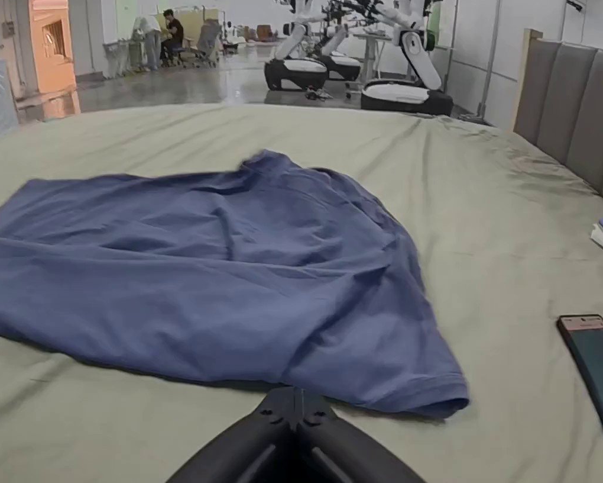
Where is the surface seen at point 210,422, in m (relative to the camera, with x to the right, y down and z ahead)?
(-0.061, 0.122, 0.200)

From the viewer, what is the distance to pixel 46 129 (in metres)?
0.874

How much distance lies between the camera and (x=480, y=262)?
0.365m

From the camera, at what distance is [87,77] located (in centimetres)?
580.1

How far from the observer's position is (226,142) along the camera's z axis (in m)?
0.675

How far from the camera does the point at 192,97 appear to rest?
371.7 centimetres

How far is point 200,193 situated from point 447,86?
4332mm

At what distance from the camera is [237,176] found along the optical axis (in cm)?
47.0

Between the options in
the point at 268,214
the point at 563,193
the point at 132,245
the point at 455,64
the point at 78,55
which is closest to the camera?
the point at 132,245

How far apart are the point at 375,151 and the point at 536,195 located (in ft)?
1.103

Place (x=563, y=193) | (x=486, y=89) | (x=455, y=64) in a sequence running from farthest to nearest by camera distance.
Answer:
(x=455, y=64)
(x=486, y=89)
(x=563, y=193)

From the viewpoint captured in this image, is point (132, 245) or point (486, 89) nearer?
point (132, 245)

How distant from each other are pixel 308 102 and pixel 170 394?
3495 mm

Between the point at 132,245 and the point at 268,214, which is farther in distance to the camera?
the point at 268,214

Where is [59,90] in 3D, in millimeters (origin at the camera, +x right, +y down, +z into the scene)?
(-4928, -3140, 5289)

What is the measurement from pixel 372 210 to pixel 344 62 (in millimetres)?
4901

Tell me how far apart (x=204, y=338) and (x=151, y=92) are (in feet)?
16.398

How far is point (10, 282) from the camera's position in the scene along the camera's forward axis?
27.6cm

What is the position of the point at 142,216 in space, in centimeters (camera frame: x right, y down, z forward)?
(-20.2, -3.3, 39.6)

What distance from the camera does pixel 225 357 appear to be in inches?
9.11

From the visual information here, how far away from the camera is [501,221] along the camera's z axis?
45.0 centimetres

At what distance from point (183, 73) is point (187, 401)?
6557 millimetres

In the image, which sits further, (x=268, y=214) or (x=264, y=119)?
(x=264, y=119)
